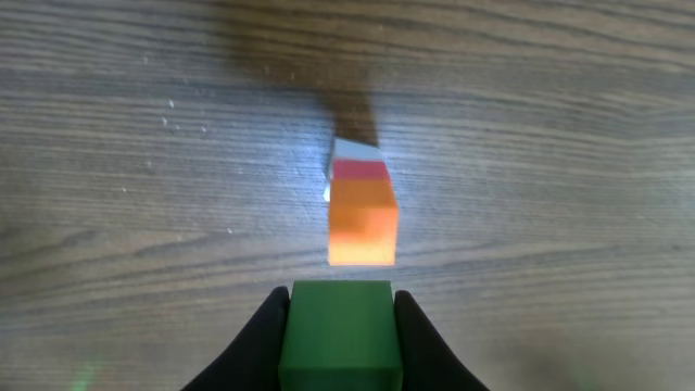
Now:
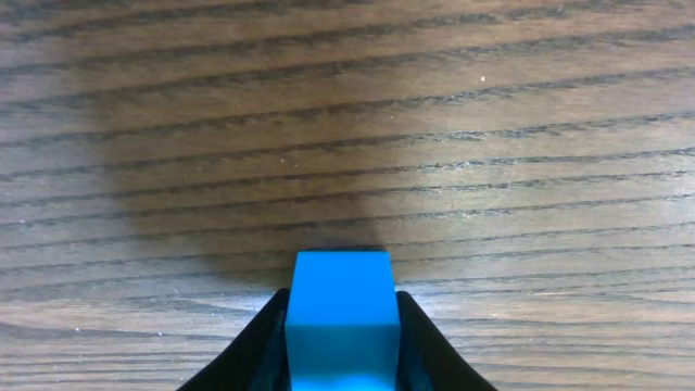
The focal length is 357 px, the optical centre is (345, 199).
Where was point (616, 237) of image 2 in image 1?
out of view
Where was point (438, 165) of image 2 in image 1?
out of view
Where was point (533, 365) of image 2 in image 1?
[516, 17]
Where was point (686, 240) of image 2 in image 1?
out of view
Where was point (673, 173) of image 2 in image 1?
out of view
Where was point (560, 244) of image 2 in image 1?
out of view
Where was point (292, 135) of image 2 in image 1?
out of view
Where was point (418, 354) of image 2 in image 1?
on the gripper
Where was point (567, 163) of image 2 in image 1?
out of view
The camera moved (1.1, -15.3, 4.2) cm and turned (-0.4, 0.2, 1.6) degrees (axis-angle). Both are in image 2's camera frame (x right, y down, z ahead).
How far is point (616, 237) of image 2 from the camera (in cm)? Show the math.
Same point in image 1: out of view, so can't triangulate
Depth ≈ 10.7 cm
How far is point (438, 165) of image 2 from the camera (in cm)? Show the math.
Same point in image 1: out of view, so can't triangulate
Depth ≈ 9.2 cm
